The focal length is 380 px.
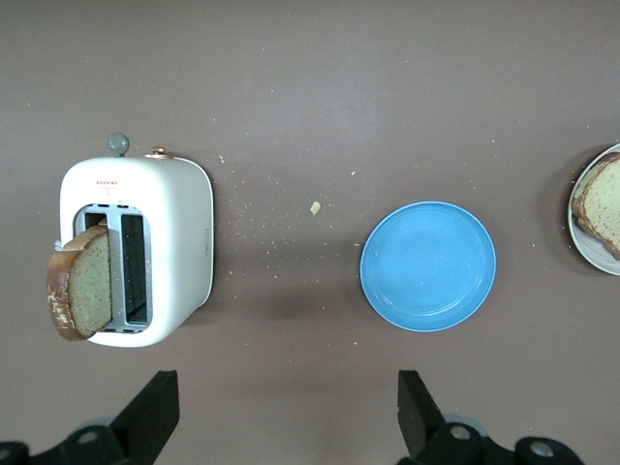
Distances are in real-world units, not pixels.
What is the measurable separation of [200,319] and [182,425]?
20.1cm

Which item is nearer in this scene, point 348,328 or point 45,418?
point 348,328

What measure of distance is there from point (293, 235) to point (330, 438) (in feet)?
1.167

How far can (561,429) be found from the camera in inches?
24.29

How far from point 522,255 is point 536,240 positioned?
0.095ft

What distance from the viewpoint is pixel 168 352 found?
61.8 centimetres

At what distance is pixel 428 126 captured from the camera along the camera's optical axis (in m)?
0.538

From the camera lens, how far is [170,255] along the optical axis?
428 millimetres

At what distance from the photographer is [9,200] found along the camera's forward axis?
1.906ft

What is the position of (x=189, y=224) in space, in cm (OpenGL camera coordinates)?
(-15.4, 1.5, -46.8)

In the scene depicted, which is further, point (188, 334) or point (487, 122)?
point (188, 334)

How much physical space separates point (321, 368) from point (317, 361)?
1.4cm

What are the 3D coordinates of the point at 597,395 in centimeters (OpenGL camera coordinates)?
(46.0, -25.8, -60.4)

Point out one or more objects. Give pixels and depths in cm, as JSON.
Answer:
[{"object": "toaster", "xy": [170, 232], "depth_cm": 42.3}]

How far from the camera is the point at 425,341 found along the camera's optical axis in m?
0.598

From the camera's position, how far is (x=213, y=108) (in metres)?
0.544

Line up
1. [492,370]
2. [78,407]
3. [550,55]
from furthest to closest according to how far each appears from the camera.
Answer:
[78,407] > [492,370] > [550,55]

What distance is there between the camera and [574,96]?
524 mm
